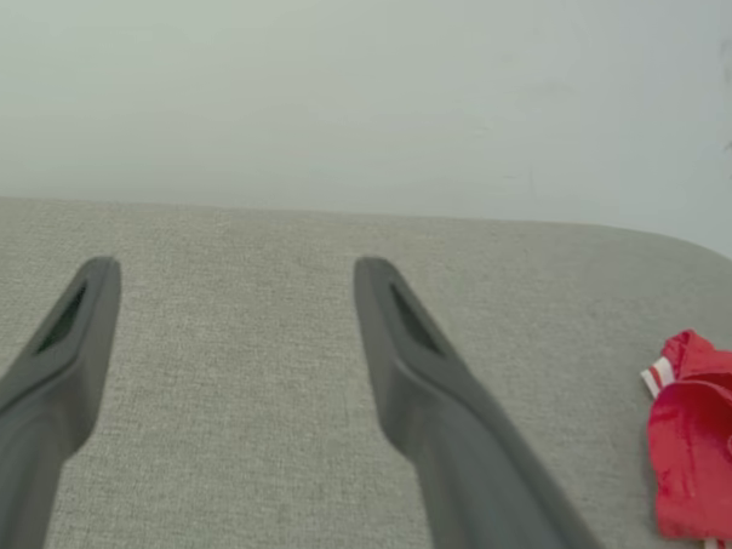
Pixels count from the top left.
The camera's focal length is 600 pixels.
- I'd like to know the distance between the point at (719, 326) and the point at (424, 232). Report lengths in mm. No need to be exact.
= 194
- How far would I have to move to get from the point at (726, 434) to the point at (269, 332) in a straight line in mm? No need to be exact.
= 217
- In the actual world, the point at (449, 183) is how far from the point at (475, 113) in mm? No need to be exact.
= 80
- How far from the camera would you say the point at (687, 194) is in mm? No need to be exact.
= 707
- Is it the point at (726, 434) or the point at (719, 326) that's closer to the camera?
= point at (726, 434)
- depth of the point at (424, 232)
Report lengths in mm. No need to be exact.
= 488
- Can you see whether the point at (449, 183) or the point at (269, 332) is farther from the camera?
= point at (449, 183)
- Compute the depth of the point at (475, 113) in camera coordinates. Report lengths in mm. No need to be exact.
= 637
